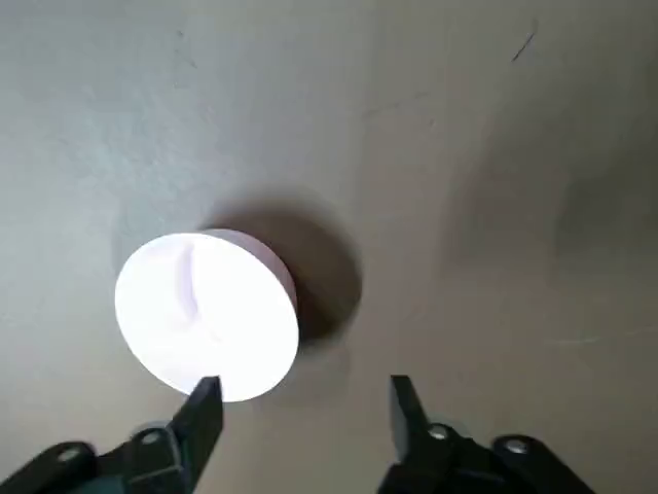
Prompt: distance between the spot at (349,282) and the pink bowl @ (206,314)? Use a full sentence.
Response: In the real scene, the spot at (349,282) and the pink bowl @ (206,314) are separated by 11 cm, point to point.

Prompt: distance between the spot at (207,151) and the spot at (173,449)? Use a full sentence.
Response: In the real scene, the spot at (207,151) and the spot at (173,449) are separated by 19 cm, point to point.

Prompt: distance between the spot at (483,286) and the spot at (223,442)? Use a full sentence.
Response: In the real scene, the spot at (483,286) and the spot at (223,442) are separated by 25 cm, point to point.

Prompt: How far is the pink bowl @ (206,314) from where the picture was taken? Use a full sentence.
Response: Along the camera's viewing axis, the pink bowl @ (206,314) is 30 cm out.

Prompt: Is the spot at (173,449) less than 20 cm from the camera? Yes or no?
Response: yes

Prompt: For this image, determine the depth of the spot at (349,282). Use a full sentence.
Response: Measured from the camera, the spot at (349,282) is 27 cm away.

